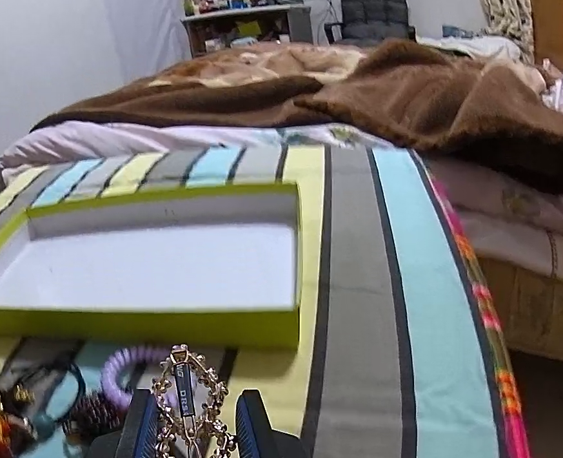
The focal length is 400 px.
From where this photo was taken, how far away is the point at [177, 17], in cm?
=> 226.7 cm
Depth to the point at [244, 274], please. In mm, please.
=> 283 mm
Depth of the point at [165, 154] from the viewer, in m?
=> 0.502 m
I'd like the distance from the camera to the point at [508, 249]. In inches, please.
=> 20.3 in
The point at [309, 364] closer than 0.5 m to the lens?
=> yes
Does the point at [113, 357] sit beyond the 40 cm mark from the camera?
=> no
